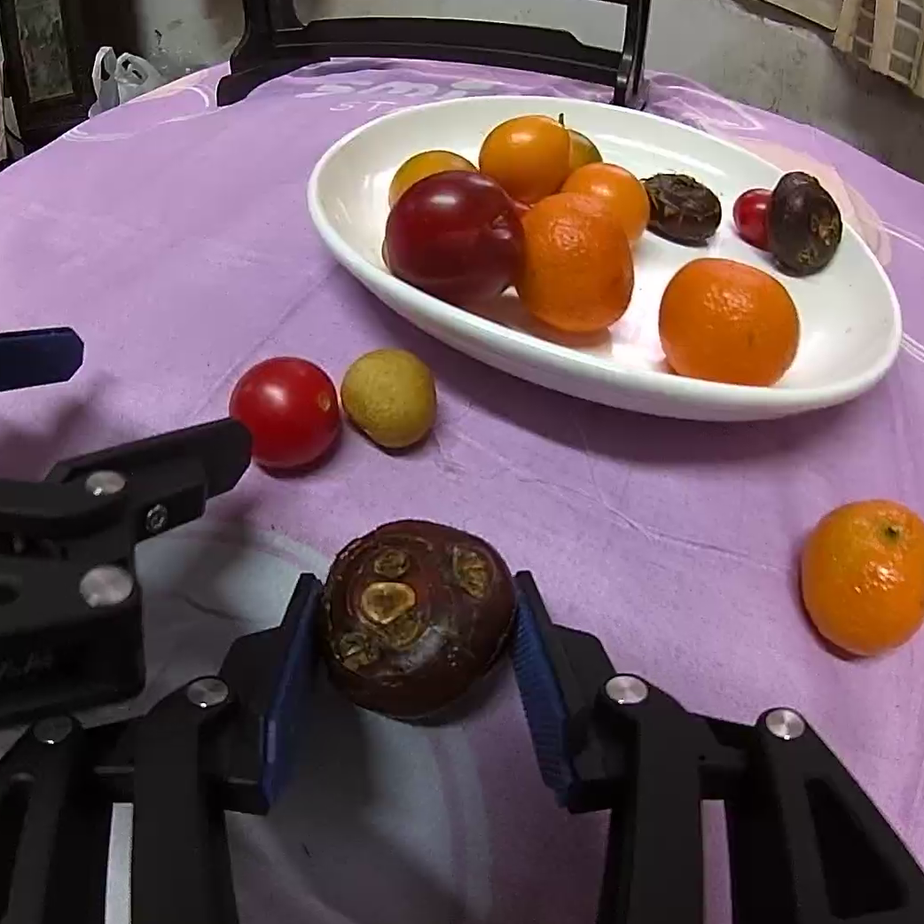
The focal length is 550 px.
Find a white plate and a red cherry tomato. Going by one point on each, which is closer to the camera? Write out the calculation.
White plate: pixel (848, 309), depth ≈ 17.4 cm
Red cherry tomato: pixel (285, 402), depth ≈ 13.3 cm
Comparison: 13.3 < 17.4
Closer to the camera: red cherry tomato
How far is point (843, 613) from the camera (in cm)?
10.0
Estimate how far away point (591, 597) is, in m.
0.12
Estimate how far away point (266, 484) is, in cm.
14.6
